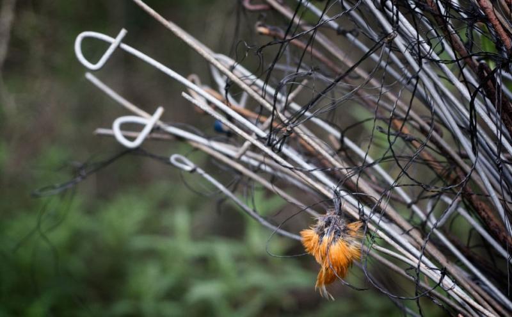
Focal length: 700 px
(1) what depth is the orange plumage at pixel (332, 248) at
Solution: Depth: 0.481 metres.
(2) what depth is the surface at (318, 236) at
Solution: Depth: 0.490 metres.
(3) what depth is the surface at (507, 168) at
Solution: Depth: 0.502 metres.
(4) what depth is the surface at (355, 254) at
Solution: Depth: 0.490 metres.
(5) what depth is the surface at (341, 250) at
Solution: Depth: 0.480 metres.
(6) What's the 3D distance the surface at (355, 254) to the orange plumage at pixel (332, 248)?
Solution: They're about 0.020 metres apart.
